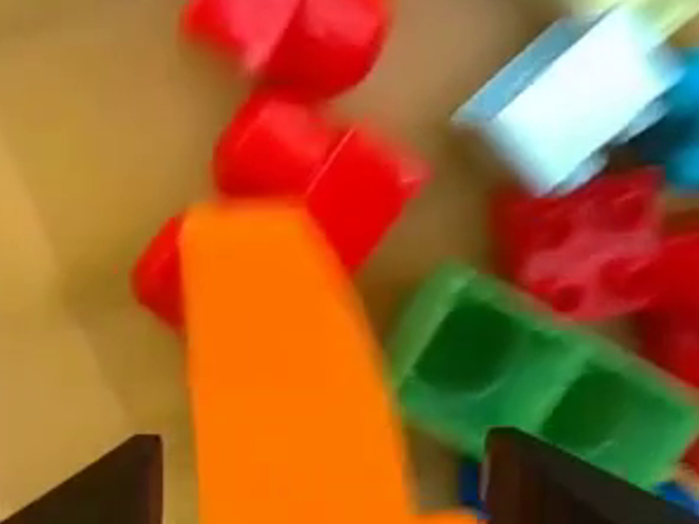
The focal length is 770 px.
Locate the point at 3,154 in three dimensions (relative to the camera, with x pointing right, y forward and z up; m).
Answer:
(-0.083, 0.177, 0.026)

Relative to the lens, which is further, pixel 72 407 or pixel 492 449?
pixel 72 407

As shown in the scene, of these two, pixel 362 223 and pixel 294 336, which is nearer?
pixel 294 336

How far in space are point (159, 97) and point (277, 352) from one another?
0.081m

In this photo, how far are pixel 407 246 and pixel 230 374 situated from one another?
0.078m

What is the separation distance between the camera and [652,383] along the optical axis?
170 millimetres

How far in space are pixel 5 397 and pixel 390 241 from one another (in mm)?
107

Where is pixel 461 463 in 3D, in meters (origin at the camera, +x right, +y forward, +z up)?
(0.029, 0.202, -0.053)

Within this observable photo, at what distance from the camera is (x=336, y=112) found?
185mm

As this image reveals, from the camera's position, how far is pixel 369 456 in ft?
0.434

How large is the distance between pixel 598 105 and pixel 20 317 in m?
0.140

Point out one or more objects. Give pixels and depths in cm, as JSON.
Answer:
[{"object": "green block", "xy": [532, 369], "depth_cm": 16.6}]

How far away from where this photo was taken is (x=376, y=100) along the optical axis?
18.5 cm

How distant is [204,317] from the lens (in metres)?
0.126

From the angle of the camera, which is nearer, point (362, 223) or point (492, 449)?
point (492, 449)

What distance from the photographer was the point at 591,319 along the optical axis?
6.88 inches

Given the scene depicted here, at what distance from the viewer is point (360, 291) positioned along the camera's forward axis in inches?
7.61

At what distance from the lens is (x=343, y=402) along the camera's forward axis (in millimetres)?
130
